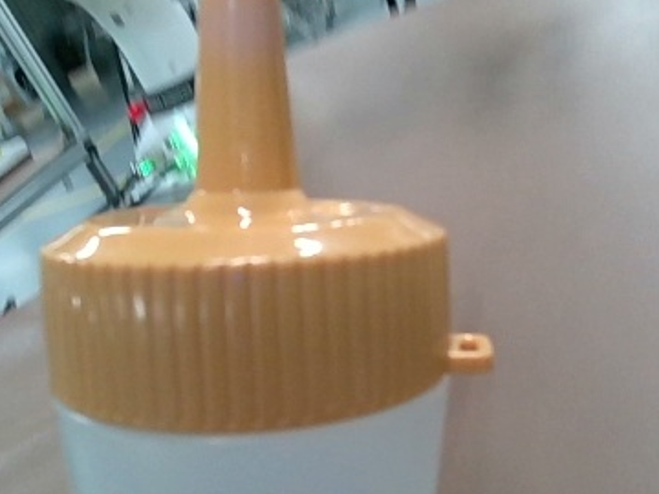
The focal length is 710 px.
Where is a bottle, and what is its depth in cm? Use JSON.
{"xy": [253, 350], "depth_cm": 7.7}
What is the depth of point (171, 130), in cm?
107.8
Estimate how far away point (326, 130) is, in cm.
107.2
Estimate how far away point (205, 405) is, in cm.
7.8
